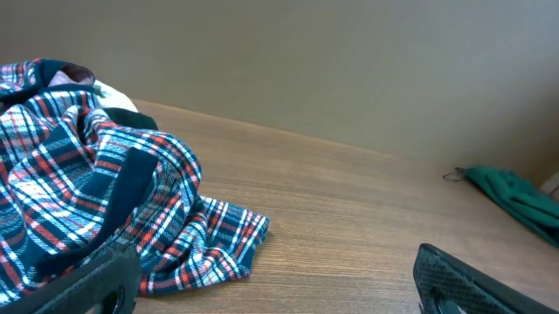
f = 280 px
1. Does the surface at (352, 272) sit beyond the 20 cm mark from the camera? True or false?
true
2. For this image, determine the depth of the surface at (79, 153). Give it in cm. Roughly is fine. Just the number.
25
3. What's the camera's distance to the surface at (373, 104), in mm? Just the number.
647
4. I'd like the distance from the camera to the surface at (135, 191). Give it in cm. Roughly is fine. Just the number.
23
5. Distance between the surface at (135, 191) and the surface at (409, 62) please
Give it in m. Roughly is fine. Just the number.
0.59
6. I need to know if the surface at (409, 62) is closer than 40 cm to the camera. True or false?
false
